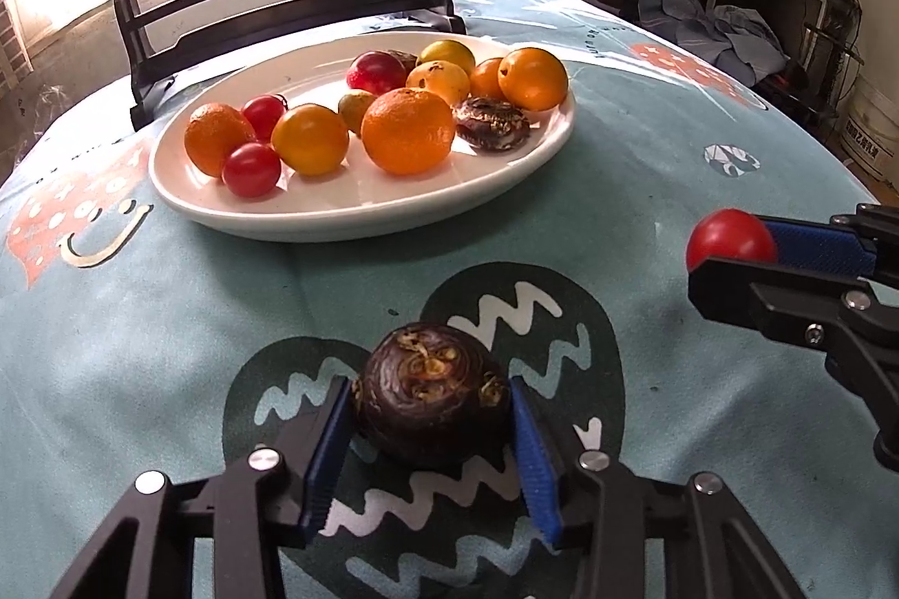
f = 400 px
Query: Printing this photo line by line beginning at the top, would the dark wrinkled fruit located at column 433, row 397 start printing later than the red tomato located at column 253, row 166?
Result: yes
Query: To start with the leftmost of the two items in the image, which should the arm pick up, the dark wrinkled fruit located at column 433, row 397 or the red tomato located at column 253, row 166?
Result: the red tomato
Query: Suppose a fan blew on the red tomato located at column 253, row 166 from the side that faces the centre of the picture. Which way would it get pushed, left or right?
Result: left
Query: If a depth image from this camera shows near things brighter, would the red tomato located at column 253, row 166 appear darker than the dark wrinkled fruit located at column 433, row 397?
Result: yes
